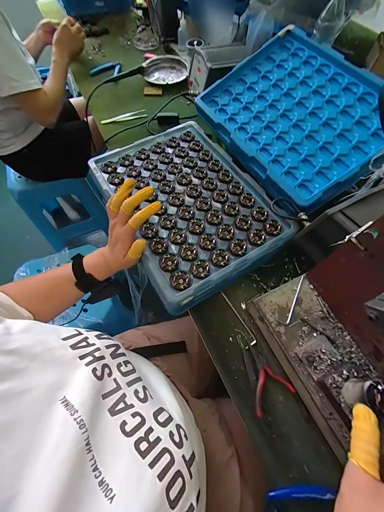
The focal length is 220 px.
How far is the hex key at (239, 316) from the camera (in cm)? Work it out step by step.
Endpoints: (221, 291), (252, 344)
Real span ≈ 10.5 cm
Apparent span = √((252 - 221)² + (344 - 291)²) = 61 px
Distance = focal length · real span / apparent span = 220 · 10.5 / 61 = 37.9 cm
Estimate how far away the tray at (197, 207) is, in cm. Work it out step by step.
Endpoints: (138, 140), (223, 289)
Real span ≈ 34.3 cm
Apparent span = √((223 - 138)² + (289 - 140)²) = 172 px
Distance = focal length · real span / apparent span = 220 · 34.3 / 172 = 43.9 cm
